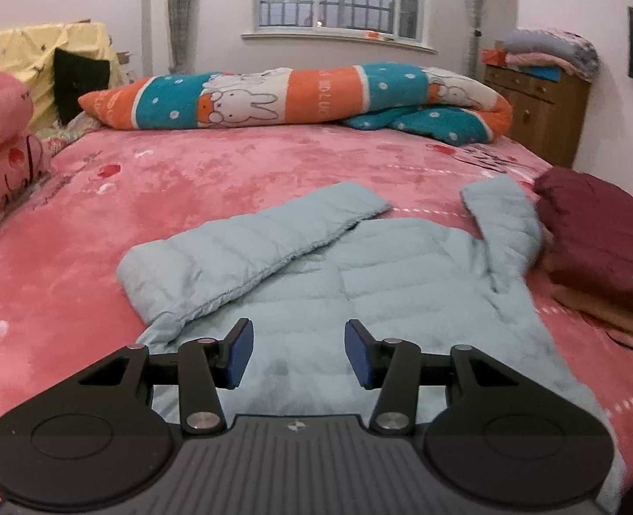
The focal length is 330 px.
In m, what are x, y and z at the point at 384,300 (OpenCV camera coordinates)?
(0.067, 0.042, 0.313)

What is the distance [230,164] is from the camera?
663 millimetres

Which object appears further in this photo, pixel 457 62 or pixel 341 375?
pixel 457 62

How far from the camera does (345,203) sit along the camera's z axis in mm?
484

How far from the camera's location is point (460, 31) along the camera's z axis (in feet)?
6.33

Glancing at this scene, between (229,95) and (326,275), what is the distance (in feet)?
2.61

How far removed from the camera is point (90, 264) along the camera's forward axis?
1.252 feet

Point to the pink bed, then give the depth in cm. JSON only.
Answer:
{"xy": [187, 181], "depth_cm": 59.5}

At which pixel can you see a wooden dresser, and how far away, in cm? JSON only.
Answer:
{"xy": [535, 94], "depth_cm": 141.7}

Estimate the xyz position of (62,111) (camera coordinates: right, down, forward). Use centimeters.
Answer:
(-104.9, -60.1, 92.4)

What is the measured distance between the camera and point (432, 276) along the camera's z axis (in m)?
0.34

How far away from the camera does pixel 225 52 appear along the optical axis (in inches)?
79.47

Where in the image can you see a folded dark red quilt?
(601,242)

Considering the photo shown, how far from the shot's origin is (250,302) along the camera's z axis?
0.970 ft

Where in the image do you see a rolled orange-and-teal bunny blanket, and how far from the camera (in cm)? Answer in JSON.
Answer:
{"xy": [291, 96], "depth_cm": 88.0}

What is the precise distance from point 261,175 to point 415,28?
2.40 meters

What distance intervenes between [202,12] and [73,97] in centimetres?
145.6

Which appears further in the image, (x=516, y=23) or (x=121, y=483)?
(x=516, y=23)

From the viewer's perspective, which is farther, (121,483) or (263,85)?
(263,85)

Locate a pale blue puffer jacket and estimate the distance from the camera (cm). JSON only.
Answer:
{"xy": [361, 286], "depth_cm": 31.6}

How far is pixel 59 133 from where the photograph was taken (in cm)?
78.4

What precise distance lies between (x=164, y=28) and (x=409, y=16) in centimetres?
192.3
